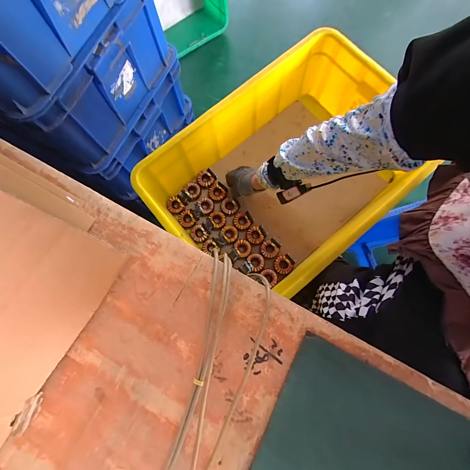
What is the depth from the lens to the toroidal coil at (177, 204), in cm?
69.1
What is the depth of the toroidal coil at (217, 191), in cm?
69.0
